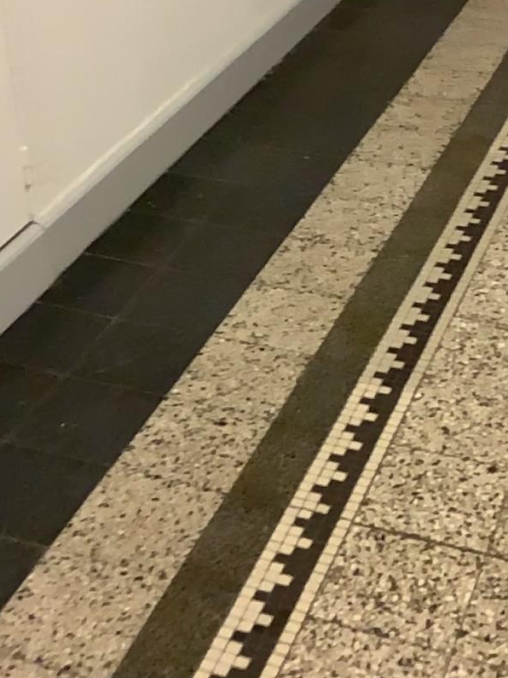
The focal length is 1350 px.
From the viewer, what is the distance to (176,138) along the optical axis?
125 inches

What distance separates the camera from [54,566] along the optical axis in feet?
6.55

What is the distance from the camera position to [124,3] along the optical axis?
9.40ft

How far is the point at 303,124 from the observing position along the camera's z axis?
3.30 metres

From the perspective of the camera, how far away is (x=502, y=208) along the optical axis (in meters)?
2.90

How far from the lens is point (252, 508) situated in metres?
2.09

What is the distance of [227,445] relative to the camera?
223cm

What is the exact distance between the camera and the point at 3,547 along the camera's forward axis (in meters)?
2.04

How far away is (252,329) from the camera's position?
251 centimetres
